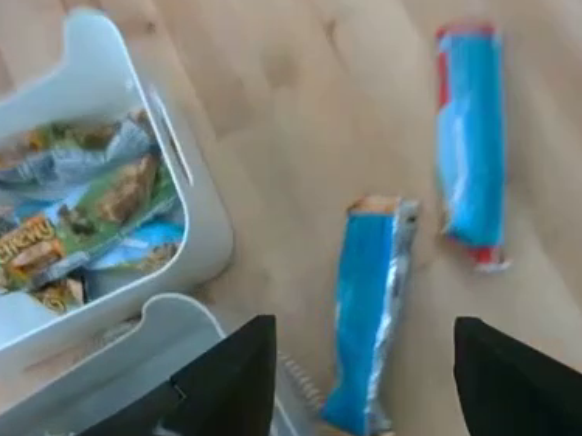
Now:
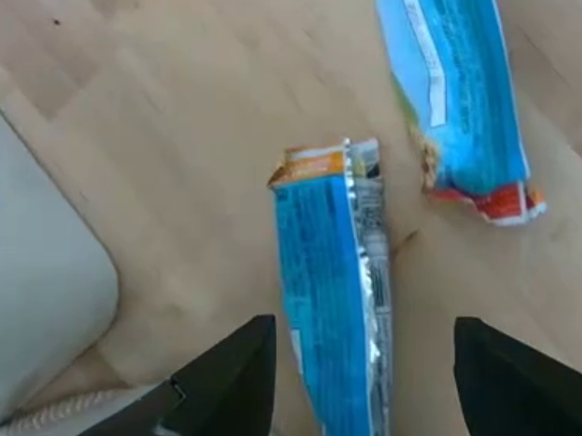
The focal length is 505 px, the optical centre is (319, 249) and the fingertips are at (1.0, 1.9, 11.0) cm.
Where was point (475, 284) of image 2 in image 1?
[458, 302]
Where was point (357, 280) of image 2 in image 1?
[385, 281]
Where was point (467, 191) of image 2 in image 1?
[464, 242]
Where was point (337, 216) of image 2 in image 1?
[383, 240]
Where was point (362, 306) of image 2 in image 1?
[386, 292]
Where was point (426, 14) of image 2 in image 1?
[464, 137]
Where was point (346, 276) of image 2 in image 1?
[379, 278]
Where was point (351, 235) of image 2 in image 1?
[389, 253]
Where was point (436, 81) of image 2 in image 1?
[459, 176]
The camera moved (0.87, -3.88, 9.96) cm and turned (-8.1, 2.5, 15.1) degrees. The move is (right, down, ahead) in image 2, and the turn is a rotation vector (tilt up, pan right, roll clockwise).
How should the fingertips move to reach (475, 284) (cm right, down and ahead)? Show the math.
Same point in image 1: (458, 302)
Lens distortion: small
Corrected for the turn = (458, 302) rotated by (8.1, -2.5, -15.1) degrees = (434, 196)
Shift in y = 196 − 284 = -88 px
Pixels from centre = 196 − 249 = -53 px
Depth = (focal length × move down − pixels from centre × move ahead) / shift = (505 × (-3.88) − (-53) × 9.96) / (-88) = (-1959.4 − (-527.88)) / (-88) = -1431.52 / (-88) = 16.3 cm
Right of the camera = (x − centre x) × depth / focal length = (475 − 319) × 16.3 / 505 = 5.0 cm
Down from the camera = (y − centre y) × depth / focal length = (284 − 249) × 16.3 / 505 = 1.1 cm
From the fingertips = (right, down, depth) − fingertips = (5.0, 1.1, 16.3) − (1.0, 1.9, 11.0) = (4.0, -0.8, 5.3) cm
If I closed now, would that point be between the fingertips? no
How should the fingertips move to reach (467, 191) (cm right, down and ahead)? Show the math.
Same point in image 1: (464, 242)
Lens distortion: small
Corrected for the turn = (464, 242) rotated by (8.1, -2.5, -15.1) degrees = (427, 136)
Shift in y = 136 − 191 = -55 px
Pixels from centre = 136 − 249 = -113 px
Depth = (focal length × move down − pixels from centre × move ahead) / shift = (505 × (-3.88) − (-113) × 9.96) / (-55) = (-1959.4 − (-1125.48)) / (-55) = -833.92 / (-55) = 15.2 cm
Right of the camera = (x − centre x) × depth / focal length = (467 − 319) × 15.2 / 505 = 4.5 cm
Down from the camera = (y − centre y) × depth / focal length = (191 − 249) × 15.2 / 505 = -1.7 cm
From the fingertips = (right, down, depth) − fingertips = (4.5, -1.7, 15.2) − (1.0, 1.9, 11.0) = (3.5, -3.6, 4.2) cm
If I closed now, would that point be between the fingertips? no
